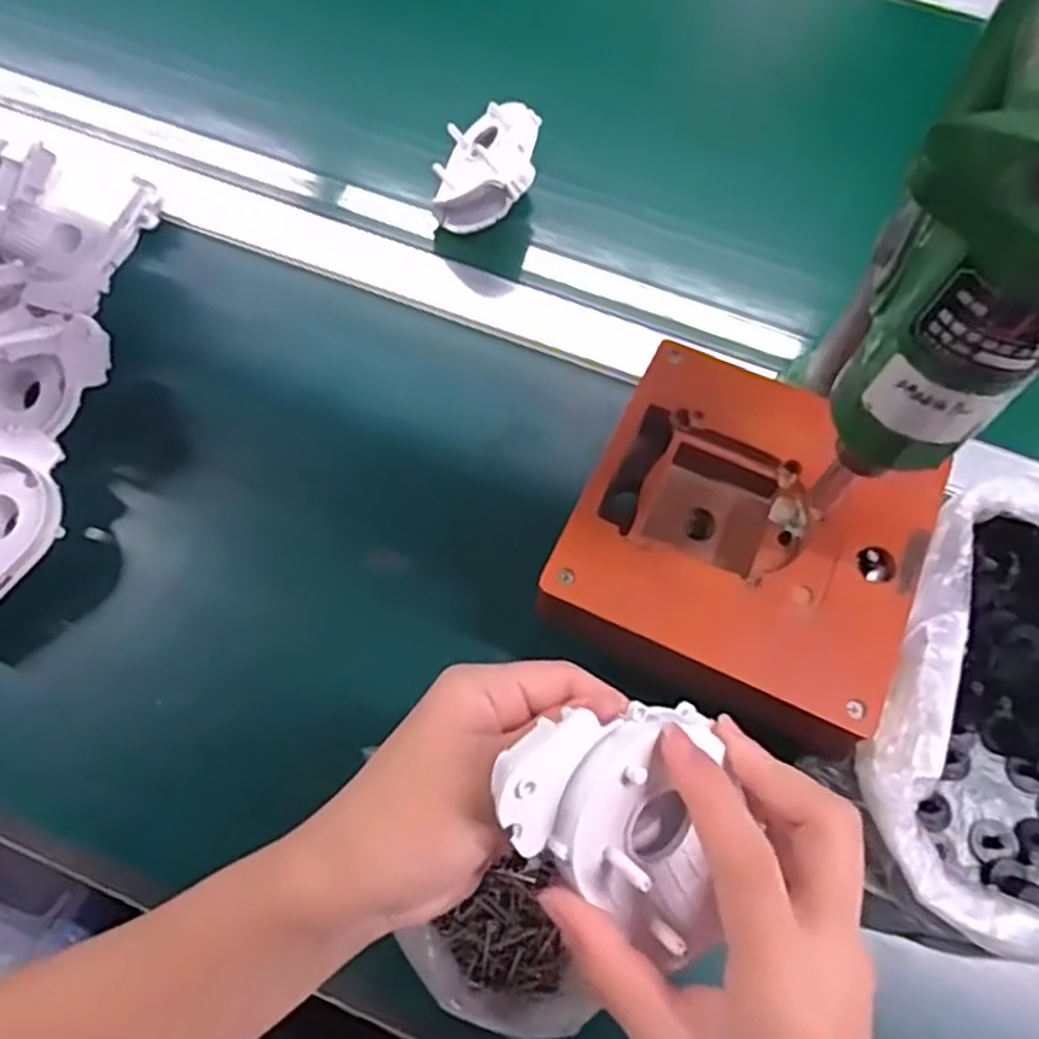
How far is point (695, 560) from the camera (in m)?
0.356
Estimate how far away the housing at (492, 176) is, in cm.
50.7
